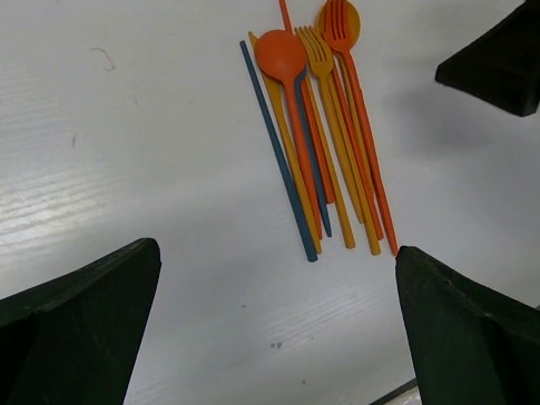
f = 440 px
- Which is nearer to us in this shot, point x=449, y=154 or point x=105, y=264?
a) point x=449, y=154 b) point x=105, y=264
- b
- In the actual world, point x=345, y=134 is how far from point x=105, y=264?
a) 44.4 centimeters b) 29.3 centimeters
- b
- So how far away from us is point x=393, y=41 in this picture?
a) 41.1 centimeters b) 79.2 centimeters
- a
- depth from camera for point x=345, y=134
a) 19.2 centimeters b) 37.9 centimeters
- b
